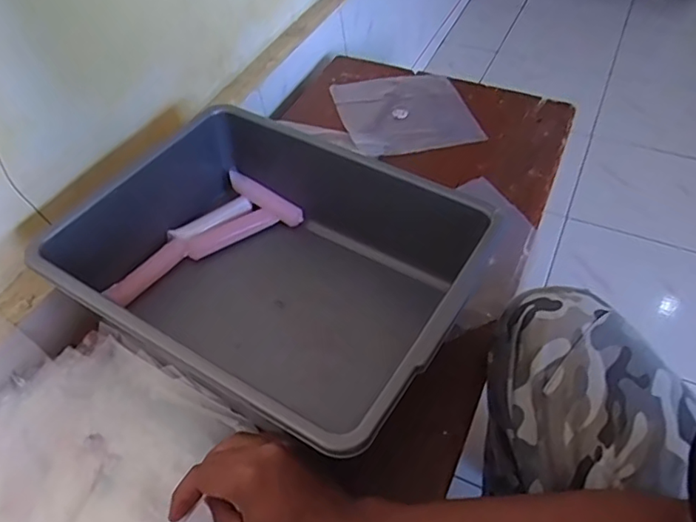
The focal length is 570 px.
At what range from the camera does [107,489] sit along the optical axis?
0.506 metres

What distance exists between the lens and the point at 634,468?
1.518ft

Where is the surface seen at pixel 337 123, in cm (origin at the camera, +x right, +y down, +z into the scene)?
(-1.7, -21.7, 89.9)

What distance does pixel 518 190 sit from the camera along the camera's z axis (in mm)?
792

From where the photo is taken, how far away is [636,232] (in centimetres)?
113.5

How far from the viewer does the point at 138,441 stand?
0.533 meters

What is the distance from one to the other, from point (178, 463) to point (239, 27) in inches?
25.16

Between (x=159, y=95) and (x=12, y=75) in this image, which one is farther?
(x=159, y=95)

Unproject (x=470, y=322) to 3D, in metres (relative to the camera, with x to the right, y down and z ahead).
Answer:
(0.134, 0.068, 0.634)

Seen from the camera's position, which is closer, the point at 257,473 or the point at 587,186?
the point at 257,473

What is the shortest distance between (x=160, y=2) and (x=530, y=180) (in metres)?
0.536

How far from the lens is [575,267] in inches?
44.91

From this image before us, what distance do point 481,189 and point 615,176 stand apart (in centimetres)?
60.9

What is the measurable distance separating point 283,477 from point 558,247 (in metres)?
0.876

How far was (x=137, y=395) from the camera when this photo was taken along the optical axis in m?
0.559

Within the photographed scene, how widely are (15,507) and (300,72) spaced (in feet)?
2.645

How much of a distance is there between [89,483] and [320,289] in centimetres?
30.8

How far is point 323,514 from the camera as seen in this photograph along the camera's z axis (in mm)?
417

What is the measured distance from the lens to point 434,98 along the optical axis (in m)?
0.903

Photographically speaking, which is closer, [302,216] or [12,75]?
[12,75]

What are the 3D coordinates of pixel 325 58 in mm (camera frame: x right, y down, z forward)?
(-42, -364, 1029)

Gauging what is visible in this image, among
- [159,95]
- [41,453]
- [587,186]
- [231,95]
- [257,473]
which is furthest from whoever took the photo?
[587,186]

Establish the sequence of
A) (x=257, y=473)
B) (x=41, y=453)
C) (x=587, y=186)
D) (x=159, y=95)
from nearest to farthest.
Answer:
(x=257, y=473), (x=41, y=453), (x=159, y=95), (x=587, y=186)
